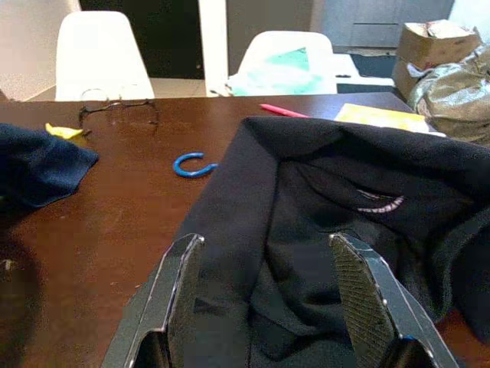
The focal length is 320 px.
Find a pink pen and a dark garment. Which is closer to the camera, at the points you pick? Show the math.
Pink pen: at (269, 107), depth ≈ 58.7 cm
Dark garment: at (43, 168), depth ≈ 37.7 cm
Comparison: 37.7 < 58.7
Answer: dark garment
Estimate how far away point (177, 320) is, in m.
0.075
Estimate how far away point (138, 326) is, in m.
0.068
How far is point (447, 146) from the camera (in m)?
0.195
